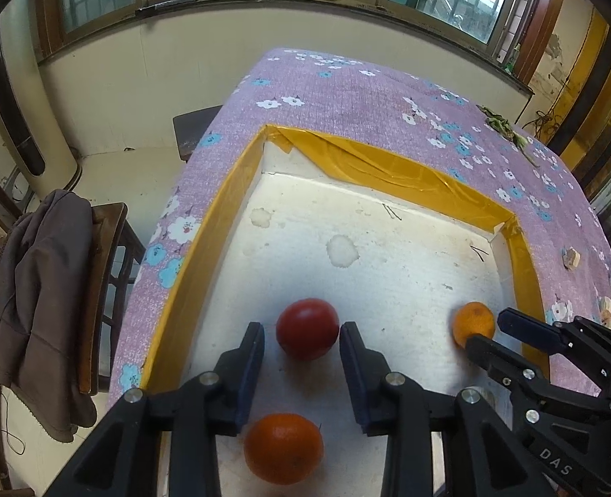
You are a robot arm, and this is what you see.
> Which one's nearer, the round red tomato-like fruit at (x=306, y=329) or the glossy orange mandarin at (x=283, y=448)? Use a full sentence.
Comparing the round red tomato-like fruit at (x=306, y=329) with the glossy orange mandarin at (x=283, y=448), the nearer to the camera is the glossy orange mandarin.
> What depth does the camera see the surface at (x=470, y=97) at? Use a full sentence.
From where the picture was taken, the surface at (x=470, y=97) is about 944 mm away.
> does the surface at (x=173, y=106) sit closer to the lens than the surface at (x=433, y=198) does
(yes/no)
No
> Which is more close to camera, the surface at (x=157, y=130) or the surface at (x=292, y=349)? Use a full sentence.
From the camera's viewpoint, the closer of the surface at (x=157, y=130) and the surface at (x=292, y=349) is the surface at (x=292, y=349).
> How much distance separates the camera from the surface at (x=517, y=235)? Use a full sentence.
Relative to the camera, the surface at (x=517, y=235) sits at a depth of 170 mm.
